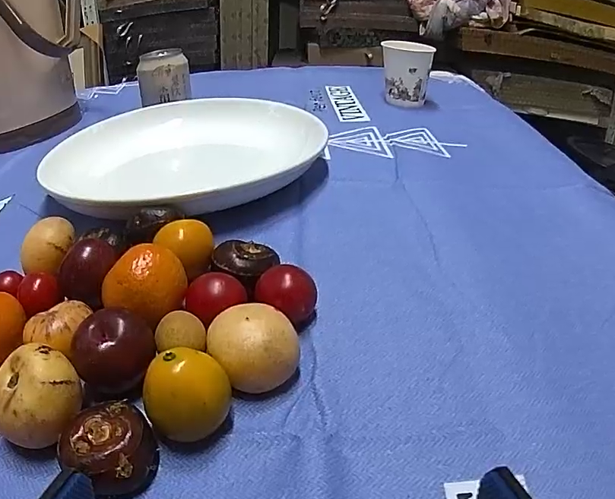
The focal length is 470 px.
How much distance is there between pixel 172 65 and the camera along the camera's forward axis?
525 millimetres

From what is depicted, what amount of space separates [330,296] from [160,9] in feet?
4.807

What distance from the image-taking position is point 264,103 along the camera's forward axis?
484 mm

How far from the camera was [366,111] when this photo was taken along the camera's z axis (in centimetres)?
57.5

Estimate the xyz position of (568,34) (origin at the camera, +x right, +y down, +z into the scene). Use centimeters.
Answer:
(86.7, -77.0, 128.2)

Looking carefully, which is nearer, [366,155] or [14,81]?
[366,155]

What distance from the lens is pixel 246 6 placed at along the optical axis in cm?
139.0

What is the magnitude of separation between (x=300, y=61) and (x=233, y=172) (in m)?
1.295

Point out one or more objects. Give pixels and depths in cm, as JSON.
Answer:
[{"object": "paper cup", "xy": [406, 73], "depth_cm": 57.4}]

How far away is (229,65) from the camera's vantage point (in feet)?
4.925

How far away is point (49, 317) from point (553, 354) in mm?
263

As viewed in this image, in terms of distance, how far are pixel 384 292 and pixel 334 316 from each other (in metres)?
0.037

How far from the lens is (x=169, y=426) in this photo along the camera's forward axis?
0.555 ft

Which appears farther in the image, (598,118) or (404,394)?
(598,118)

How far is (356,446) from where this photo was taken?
6.99 inches

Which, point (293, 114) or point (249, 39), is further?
point (249, 39)

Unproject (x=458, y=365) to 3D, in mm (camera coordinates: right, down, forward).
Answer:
(75, 55, 217)

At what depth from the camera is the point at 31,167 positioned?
47.4 centimetres
